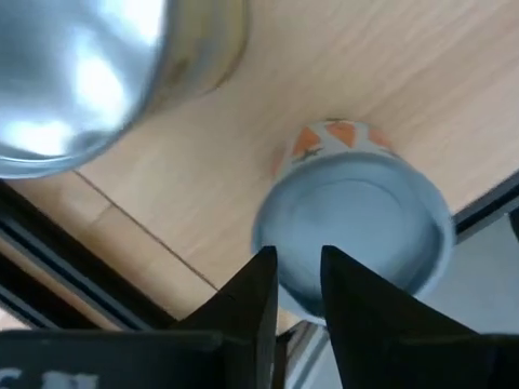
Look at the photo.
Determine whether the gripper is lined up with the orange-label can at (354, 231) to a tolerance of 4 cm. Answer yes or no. yes
